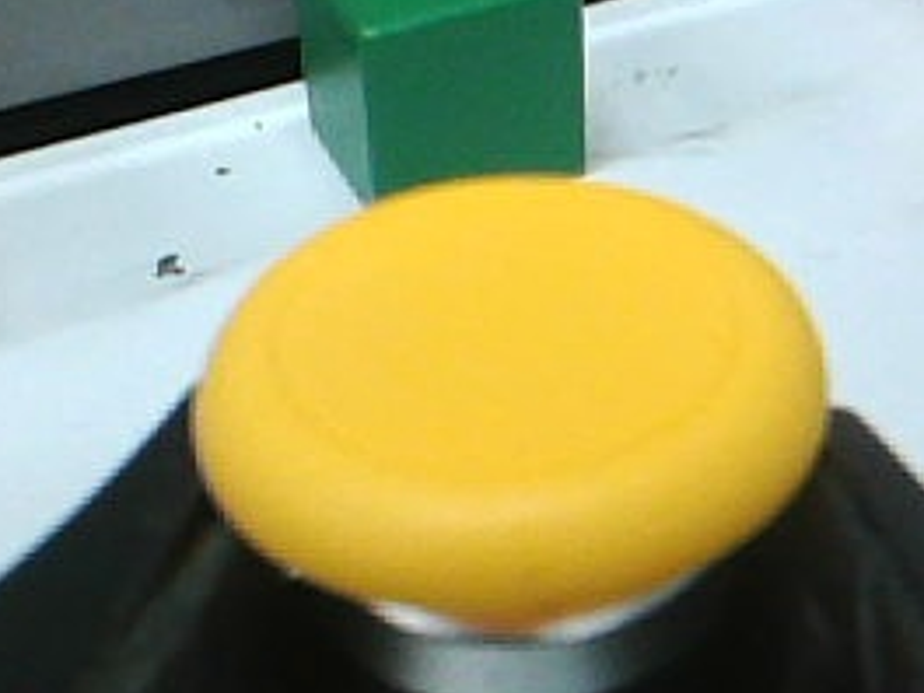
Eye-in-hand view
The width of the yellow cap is 3.7 cm.
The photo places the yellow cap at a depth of 9.8 cm.
